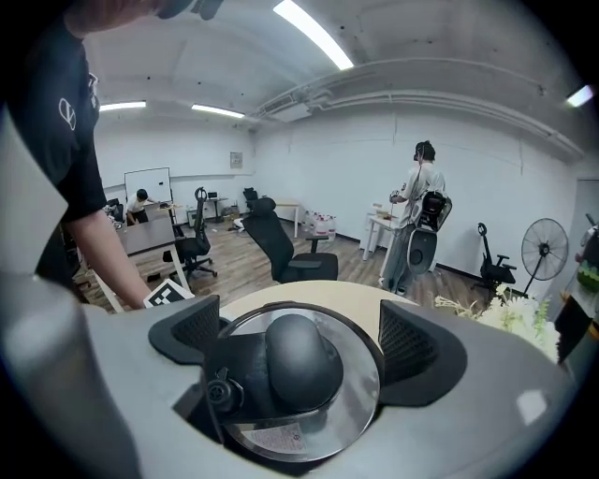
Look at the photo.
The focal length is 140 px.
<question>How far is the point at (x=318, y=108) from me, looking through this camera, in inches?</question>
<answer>103.6 inches</answer>
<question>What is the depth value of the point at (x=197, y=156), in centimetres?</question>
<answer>338.1 centimetres</answer>
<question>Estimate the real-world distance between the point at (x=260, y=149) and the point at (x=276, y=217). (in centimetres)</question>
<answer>415.4 centimetres</answer>
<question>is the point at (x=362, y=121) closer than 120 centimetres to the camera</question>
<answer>no</answer>
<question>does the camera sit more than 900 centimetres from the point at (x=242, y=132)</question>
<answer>no</answer>
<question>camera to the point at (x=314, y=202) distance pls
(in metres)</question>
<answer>3.479 metres</answer>
